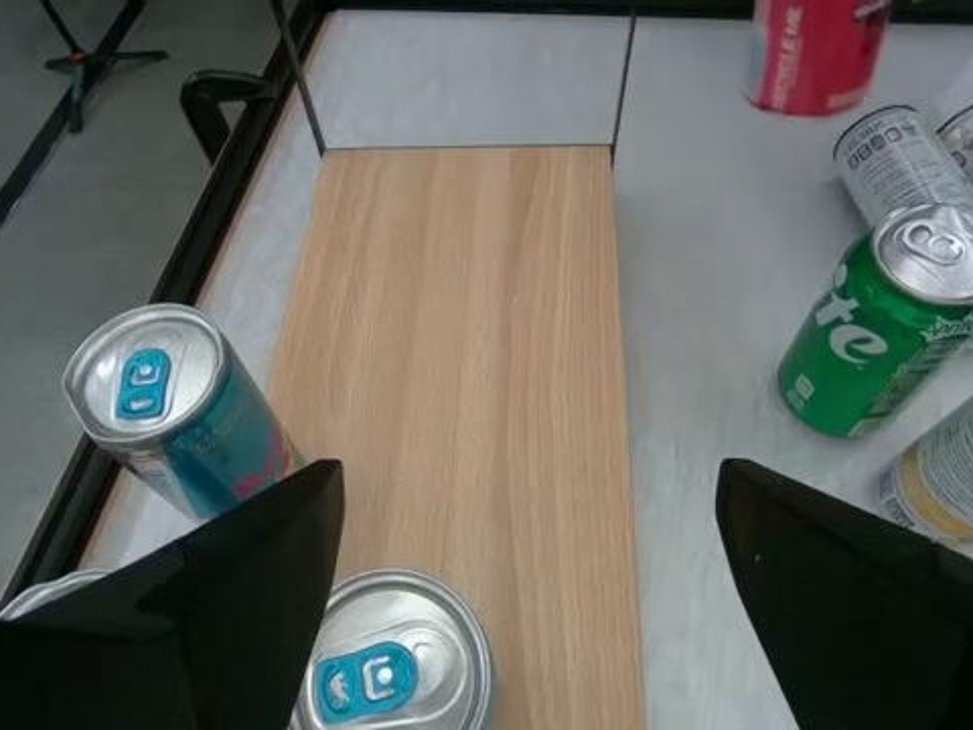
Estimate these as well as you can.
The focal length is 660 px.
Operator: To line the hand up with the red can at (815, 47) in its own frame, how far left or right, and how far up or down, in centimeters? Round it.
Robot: 18 cm to the right / 10 cm up
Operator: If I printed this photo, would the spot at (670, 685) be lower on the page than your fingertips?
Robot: yes
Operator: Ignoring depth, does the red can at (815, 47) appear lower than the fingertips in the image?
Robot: no
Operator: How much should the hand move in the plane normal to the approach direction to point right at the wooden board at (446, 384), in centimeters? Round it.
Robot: 2 cm to the left / 7 cm down
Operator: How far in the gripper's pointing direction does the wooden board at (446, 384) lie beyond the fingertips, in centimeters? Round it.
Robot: 24 cm
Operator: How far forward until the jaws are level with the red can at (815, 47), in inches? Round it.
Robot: 11 in
